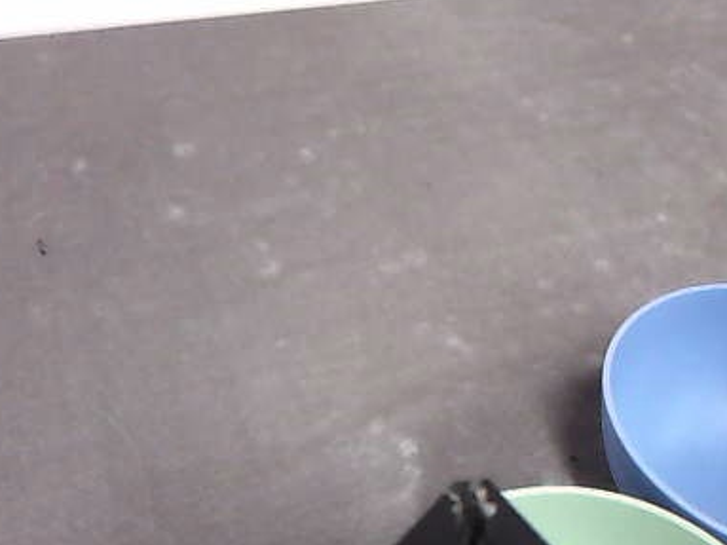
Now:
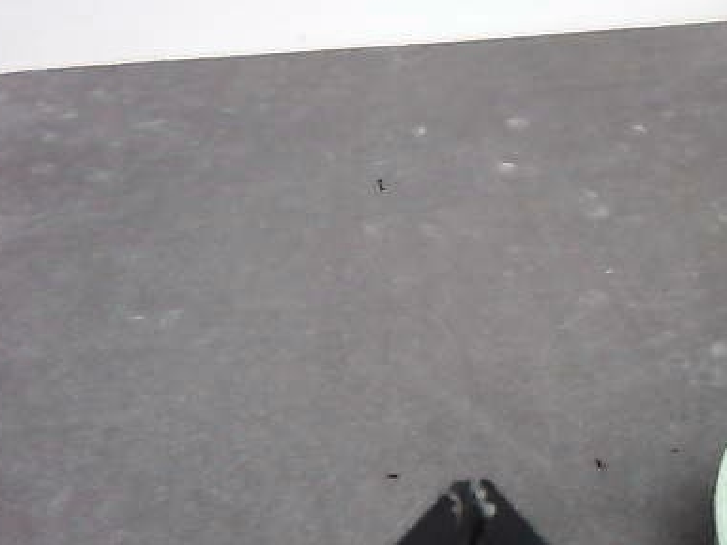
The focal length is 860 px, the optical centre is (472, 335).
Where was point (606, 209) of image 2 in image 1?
[277, 265]
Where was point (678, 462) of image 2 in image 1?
out of view
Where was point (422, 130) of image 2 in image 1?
[81, 164]
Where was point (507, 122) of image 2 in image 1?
[173, 149]
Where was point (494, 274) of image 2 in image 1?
[171, 359]
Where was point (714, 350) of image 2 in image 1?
[372, 427]
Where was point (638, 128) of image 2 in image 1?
[306, 153]
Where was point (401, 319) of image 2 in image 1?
[80, 429]
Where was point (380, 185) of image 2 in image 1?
[41, 247]
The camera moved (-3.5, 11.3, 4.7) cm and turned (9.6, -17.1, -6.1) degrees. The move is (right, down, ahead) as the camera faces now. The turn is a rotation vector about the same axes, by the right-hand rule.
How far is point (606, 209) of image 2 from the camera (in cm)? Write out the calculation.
Same point in image 1: (277, 265)
Lens distortion: small
With the camera's turn undone = (277, 265) rotated by (-9.6, 17.1, 6.1) degrees = (538, 404)
Shift in y = 404 - 209 = 195 px
Pixels from centre = 404 - 335 = 69 px
Depth = (focal length × move down - pixels from centre × move ahead) / shift = (860 × 11.3 - 69 × 4.7) / 195 = (9718 - 324.3) / 195 = 9393.7 / 195 = 48.2 cm
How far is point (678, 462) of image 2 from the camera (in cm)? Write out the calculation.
Same point in image 1: out of view, so can't triangulate
Estimated depth ≈ 31.3 cm
